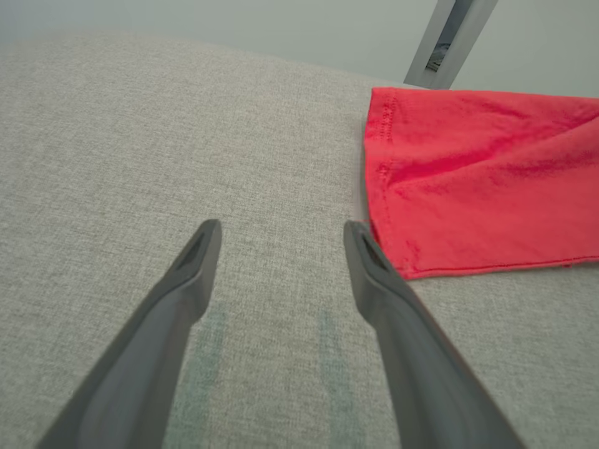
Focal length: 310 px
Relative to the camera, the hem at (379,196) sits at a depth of 18.9 centimeters.
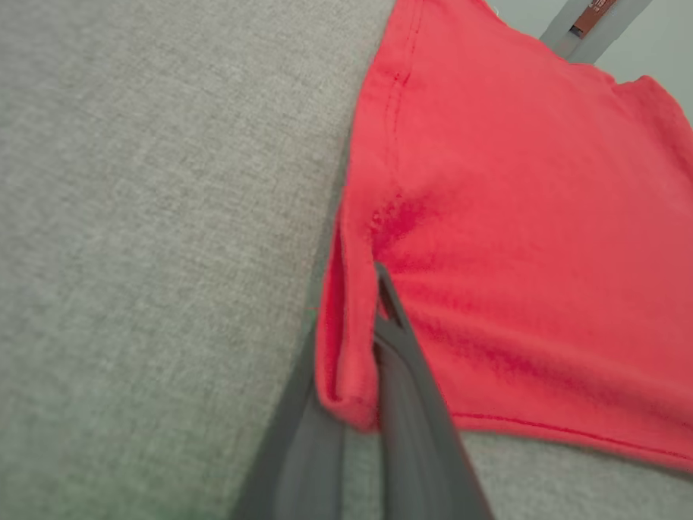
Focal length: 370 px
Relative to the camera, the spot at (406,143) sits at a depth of 13.5 centimeters.
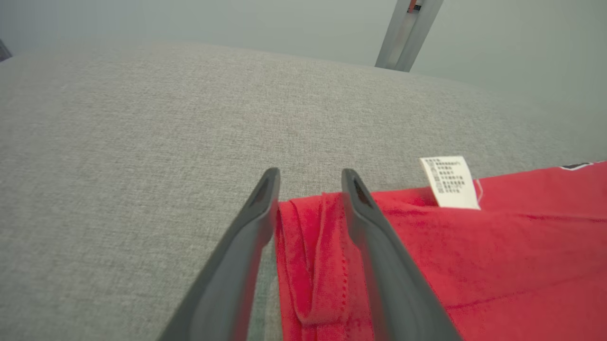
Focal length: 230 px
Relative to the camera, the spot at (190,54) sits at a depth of 25.6 centimeters.
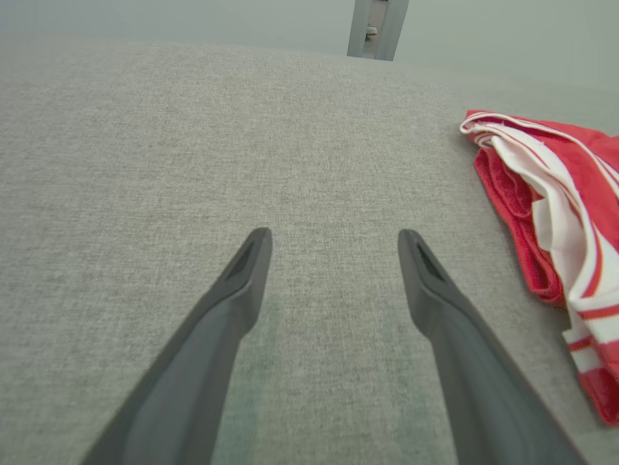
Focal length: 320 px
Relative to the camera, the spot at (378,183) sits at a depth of 17.5 centimeters.
